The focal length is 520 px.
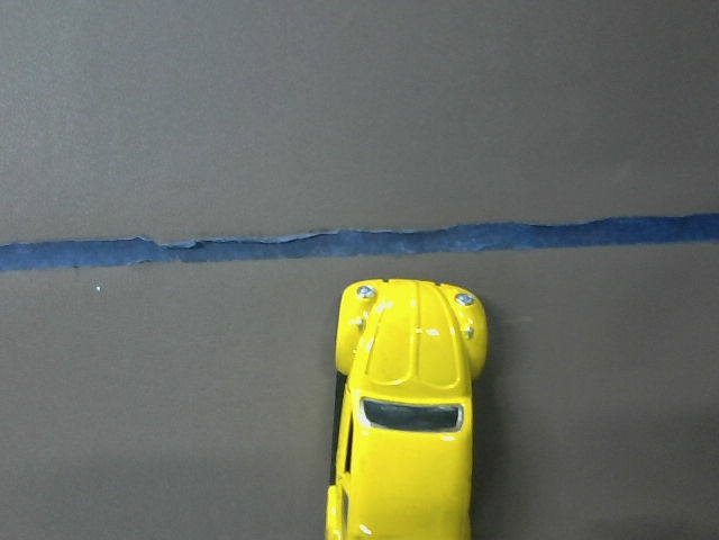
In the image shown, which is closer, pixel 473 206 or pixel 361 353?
pixel 361 353

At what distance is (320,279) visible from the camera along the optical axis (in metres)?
0.183

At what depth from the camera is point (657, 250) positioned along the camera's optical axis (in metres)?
0.184

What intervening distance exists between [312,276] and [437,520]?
0.086 metres

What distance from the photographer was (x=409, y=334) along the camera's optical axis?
6.31 inches

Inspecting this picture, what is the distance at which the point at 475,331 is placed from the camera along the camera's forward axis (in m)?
0.164

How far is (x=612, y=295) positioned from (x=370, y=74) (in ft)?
0.376

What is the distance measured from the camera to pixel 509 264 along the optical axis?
0.183 metres

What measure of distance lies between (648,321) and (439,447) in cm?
9.3

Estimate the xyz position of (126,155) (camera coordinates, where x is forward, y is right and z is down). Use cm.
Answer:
(18.0, -8.1, -4.0)

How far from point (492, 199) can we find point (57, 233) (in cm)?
15.1

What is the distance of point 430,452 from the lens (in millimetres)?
148

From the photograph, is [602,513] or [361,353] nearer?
[361,353]

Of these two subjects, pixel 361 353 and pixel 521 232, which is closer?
pixel 361 353

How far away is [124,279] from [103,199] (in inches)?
1.12

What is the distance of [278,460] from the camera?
0.184m

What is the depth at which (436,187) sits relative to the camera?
18.2 cm

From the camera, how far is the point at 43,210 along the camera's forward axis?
0.180 meters

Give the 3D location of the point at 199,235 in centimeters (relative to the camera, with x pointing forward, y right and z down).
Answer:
(18.1, -5.6, -1.3)

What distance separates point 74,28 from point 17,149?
46 millimetres

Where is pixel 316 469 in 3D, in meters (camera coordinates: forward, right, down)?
(0.185, -0.015, 0.069)
